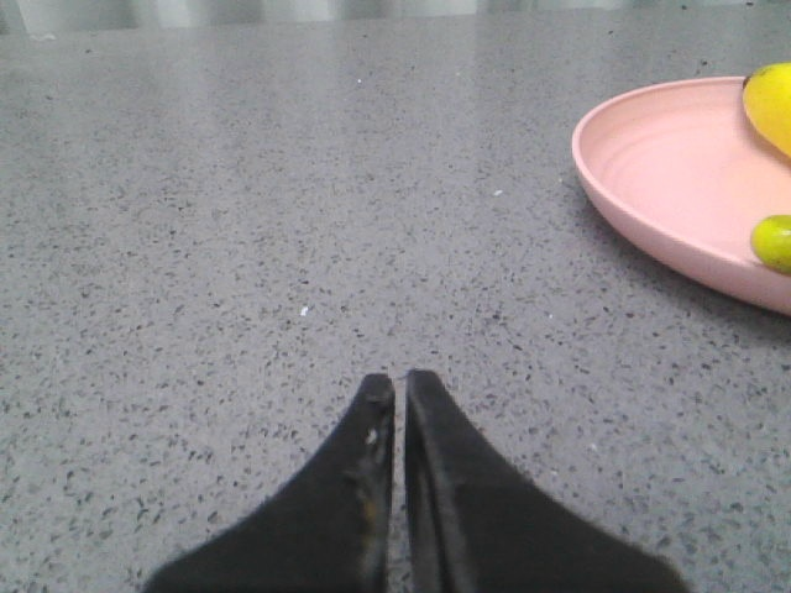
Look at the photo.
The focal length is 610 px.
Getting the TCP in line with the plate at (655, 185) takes 0.122 metres right and 0.010 metres up.
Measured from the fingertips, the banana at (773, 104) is 0.271 metres away.
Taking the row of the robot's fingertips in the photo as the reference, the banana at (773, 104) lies above it.
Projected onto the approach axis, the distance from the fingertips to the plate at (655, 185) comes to 0.180 metres.
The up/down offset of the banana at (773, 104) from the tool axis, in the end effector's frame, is 0.044 metres up.
